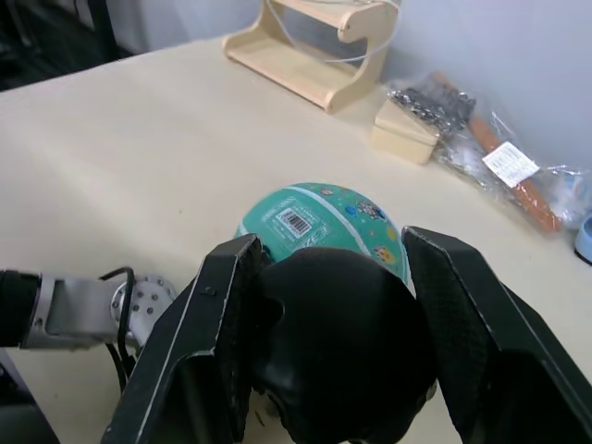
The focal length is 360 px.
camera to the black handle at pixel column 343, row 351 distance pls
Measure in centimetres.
~6.9 centimetres
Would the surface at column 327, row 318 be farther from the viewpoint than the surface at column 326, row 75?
no
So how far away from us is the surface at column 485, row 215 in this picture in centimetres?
~52.8 centimetres
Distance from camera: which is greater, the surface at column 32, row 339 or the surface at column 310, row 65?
the surface at column 310, row 65
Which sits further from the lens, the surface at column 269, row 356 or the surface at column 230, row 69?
the surface at column 230, row 69
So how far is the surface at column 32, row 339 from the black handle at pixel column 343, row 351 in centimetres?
~30.5 centimetres
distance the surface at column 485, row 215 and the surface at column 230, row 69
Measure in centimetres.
~55.4 centimetres
